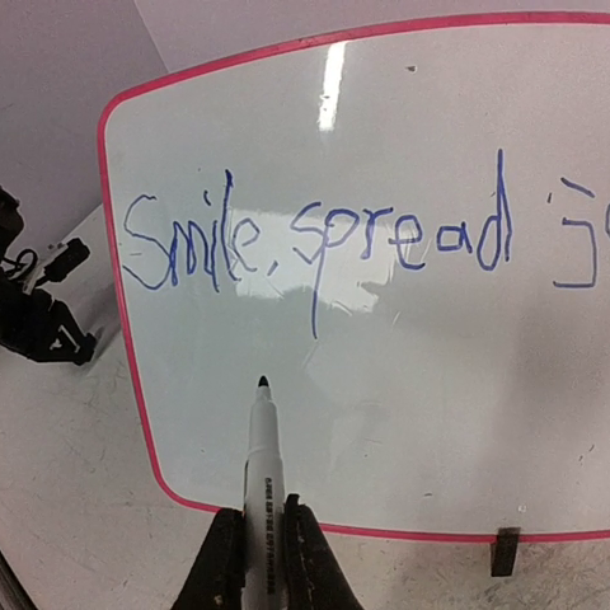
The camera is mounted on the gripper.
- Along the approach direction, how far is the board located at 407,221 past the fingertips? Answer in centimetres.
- 11.4 centimetres
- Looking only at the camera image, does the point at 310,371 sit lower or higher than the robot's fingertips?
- higher
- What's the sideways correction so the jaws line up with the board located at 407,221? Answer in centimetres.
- 6.0 centimetres right
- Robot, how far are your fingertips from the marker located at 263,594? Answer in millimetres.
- 24 millimetres
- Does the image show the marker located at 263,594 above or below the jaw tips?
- below
